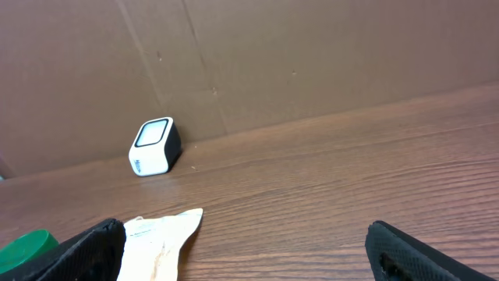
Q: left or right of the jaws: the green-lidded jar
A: left
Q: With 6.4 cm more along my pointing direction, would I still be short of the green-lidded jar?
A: yep
